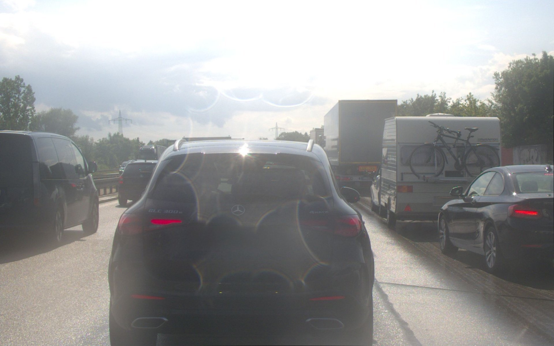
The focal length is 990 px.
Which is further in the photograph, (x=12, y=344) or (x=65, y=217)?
(x=65, y=217)

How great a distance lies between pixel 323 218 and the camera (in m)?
6.46

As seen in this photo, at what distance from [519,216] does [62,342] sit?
6311mm

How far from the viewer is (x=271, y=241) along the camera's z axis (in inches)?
249

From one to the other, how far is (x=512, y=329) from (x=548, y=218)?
3457 mm

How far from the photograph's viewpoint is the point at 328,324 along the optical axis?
20.5ft

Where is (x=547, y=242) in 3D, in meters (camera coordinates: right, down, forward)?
(3.34, 0.89, 12.12)

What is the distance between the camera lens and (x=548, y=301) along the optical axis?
39.5 feet

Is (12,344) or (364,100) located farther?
(364,100)

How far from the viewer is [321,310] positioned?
246 inches

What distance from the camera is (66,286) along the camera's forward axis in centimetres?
1174

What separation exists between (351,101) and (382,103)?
4.38 ft

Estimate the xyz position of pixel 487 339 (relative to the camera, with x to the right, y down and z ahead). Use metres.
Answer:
(1.82, 1.45, 8.48)

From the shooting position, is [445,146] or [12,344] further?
[445,146]

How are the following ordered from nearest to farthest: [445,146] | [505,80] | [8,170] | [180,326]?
[180,326], [8,170], [445,146], [505,80]

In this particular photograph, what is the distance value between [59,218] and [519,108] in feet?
188

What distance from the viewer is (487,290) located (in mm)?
11772

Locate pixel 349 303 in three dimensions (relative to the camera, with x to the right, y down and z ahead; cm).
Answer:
(48, 85, 631)

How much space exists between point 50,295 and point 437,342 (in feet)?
15.3

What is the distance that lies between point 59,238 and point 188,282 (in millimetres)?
10411

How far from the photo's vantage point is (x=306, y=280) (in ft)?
20.5

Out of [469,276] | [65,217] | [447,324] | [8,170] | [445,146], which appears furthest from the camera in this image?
[445,146]

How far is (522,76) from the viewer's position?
7010 centimetres
